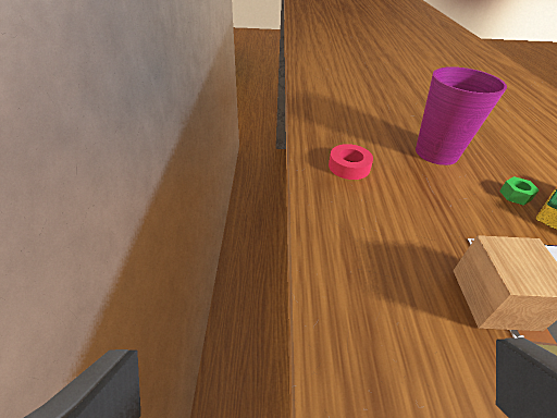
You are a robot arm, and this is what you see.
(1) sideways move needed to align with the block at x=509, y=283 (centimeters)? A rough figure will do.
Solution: 17 centimeters right.
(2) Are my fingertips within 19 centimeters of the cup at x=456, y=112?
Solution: No.
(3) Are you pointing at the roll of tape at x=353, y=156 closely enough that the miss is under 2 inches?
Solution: No.
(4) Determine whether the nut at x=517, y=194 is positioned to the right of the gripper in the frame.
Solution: Yes.
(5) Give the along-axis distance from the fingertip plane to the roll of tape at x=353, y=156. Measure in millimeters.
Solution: 365 millimeters.
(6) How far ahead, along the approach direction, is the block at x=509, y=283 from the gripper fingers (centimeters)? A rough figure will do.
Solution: 15 centimeters.
